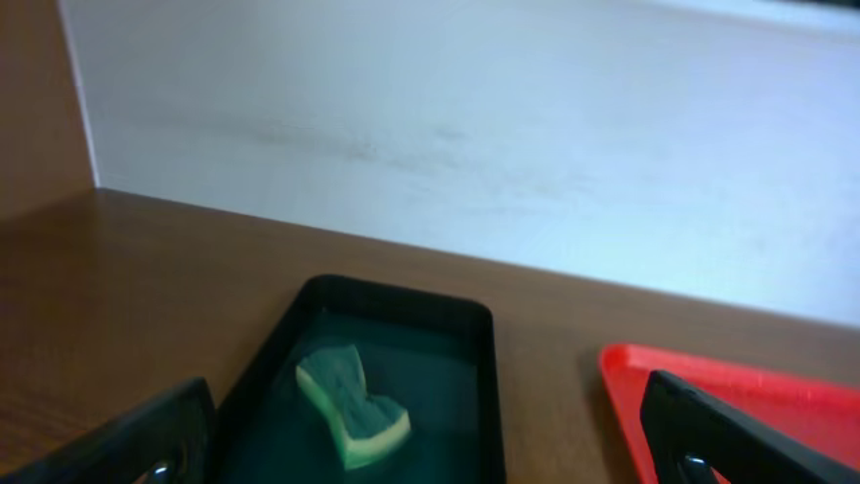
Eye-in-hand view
Q: Which way and how far, horizontally and vertically, to line the fingers up with the green sponge?
A: 4.5 centimeters to the left, 17.1 centimeters down
Q: Left or right: where is the black tray located at column 419, row 334 relative to the jaws?
A: left
Q: I need the approach-axis distance from the fingertips to the green sponge.
A: 14.9 centimeters
Q: What is the forward (approach-axis) distance from the jaw tips to the black tray located at column 419, row 334?
A: 29.1 centimeters
